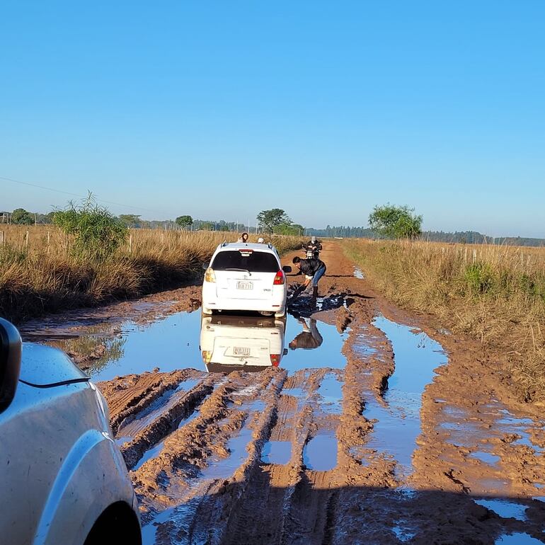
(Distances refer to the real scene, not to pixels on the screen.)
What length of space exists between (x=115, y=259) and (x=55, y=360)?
18.9 meters

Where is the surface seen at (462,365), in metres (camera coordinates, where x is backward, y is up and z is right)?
(-10.98, -1.45, 2.97)

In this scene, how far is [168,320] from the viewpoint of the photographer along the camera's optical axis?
15.0m

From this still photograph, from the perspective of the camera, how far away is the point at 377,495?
5352 millimetres

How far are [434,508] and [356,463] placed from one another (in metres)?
1.07

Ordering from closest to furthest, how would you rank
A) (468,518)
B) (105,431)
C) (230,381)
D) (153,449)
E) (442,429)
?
(105,431) < (468,518) < (153,449) < (442,429) < (230,381)

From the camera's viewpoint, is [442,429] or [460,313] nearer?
[442,429]

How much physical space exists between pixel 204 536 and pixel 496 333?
10441 mm

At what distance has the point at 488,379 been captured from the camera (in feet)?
32.7

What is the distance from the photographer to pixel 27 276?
49.4 ft

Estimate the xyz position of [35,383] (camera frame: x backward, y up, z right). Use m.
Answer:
(-2.23, -0.35, -0.75)

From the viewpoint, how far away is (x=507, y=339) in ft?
43.5

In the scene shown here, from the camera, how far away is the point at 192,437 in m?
6.48

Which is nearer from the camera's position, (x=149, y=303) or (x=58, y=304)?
(x=58, y=304)

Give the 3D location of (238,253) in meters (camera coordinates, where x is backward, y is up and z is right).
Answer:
(-15.11, 0.40, -0.74)

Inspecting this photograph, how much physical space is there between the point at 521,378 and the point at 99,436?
27.6 ft

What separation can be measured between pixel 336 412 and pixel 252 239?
42.5 m

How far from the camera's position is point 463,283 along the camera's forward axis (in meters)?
19.3

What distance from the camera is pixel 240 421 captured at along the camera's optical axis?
7219 millimetres

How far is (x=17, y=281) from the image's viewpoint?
14.4 meters

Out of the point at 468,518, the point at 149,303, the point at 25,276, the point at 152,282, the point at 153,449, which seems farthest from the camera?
the point at 152,282

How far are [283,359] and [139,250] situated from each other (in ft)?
47.4

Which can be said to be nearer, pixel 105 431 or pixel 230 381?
pixel 105 431
